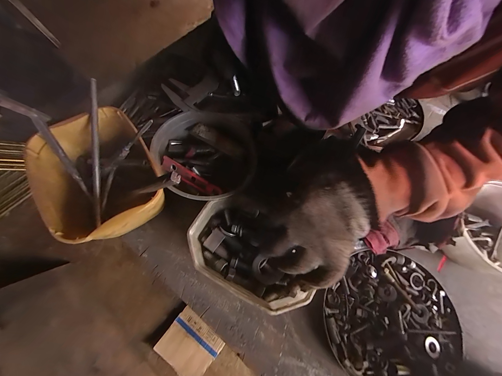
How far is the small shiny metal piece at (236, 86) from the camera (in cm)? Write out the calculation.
Edges: (234, 74), (237, 96)
Real span: about 3.7 cm
Apparent span = sqrt((237 - 234)^2 + (96 - 74)^2) = 22 px
Focal length: about 220 px
Depth = focal length * real span / apparent span = 220 * 3.7 / 22 = 37.0 cm
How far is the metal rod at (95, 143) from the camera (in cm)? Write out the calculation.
Edges: (92, 78), (98, 226)
Real span: about 23.1 cm
Apparent span = sqrt((98 - 92)^2 + (226 - 78)^2) = 148 px
Depth = focal length * real span / apparent span = 220 * 23.1 / 148 = 34.3 cm
